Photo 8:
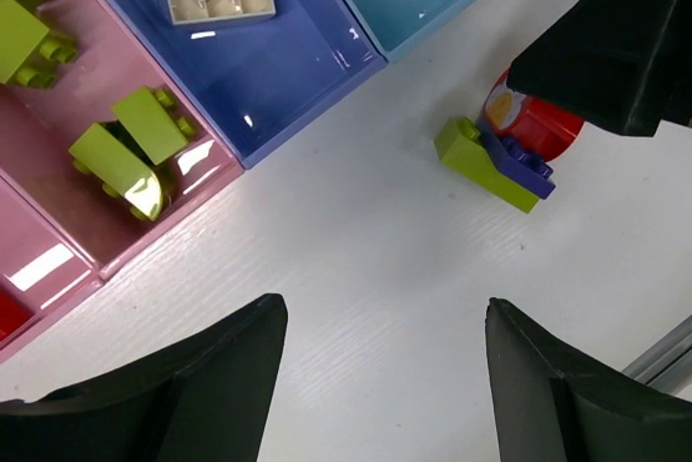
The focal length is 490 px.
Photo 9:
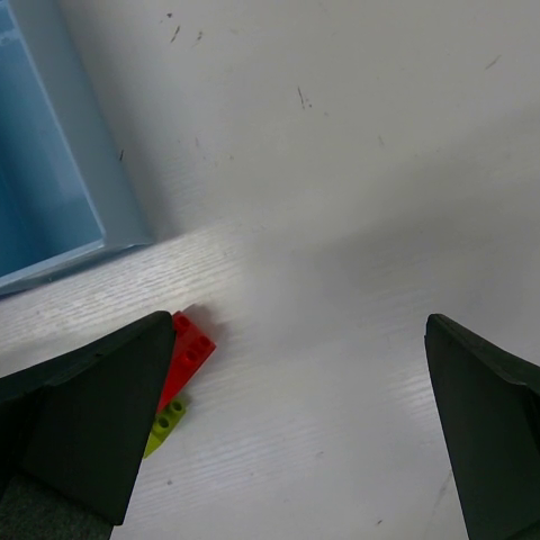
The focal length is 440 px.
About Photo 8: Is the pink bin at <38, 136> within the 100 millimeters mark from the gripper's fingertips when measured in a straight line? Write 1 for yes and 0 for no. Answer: 0
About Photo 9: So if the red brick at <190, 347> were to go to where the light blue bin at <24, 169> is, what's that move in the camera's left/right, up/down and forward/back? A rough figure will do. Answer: Left: 106 millimeters / up: 103 millimeters / forward: 18 millimeters.
